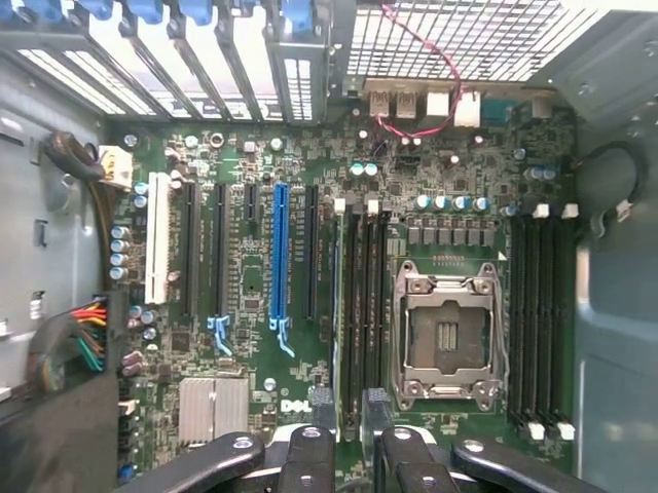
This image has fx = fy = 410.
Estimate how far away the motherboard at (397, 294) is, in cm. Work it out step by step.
Physical span ≈ 30.6 cm
Endpoints: (131, 298), (568, 293)
Span in the image = √((568 - 131)² + (298 - 293)²) = 437 px
Depth = focal length · physical span / span in the image = 410 · 30.6 / 437 = 28.7 cm
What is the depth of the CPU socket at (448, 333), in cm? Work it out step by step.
Physical span ≈ 8.5 cm
Endpoints: (448, 398), (449, 276)
Span in the image = √((449 - 448)² + (398 - 276)²) = 122 px
Depth = focal length · physical span / span in the image = 410 · 8.5 / 122 = 28.6 cm
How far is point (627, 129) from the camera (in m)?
0.239
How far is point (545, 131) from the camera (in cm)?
29.1
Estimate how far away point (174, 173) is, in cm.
27.1
